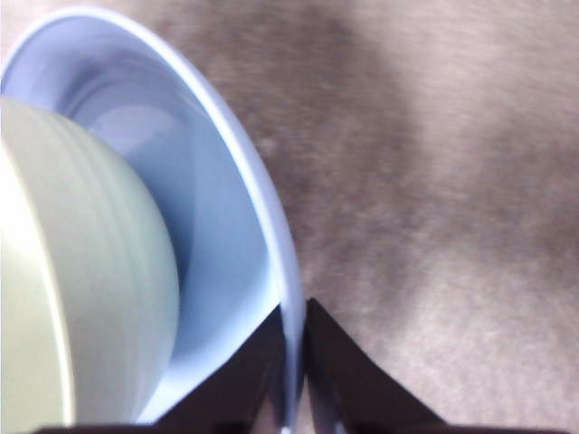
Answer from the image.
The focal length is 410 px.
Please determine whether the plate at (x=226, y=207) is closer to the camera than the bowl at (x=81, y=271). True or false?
False
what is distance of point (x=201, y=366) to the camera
The camera is 0.151 metres from point (x=201, y=366).
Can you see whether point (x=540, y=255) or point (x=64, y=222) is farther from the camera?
Point (x=540, y=255) is farther.
